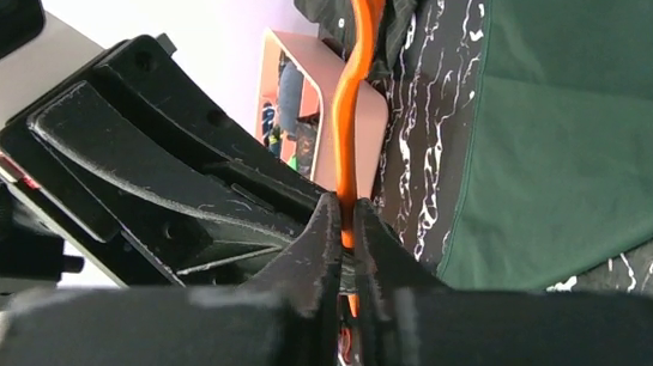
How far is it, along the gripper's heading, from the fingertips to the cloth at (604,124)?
10.0cm.
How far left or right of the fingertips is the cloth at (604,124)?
From here, 14.7cm to the right.
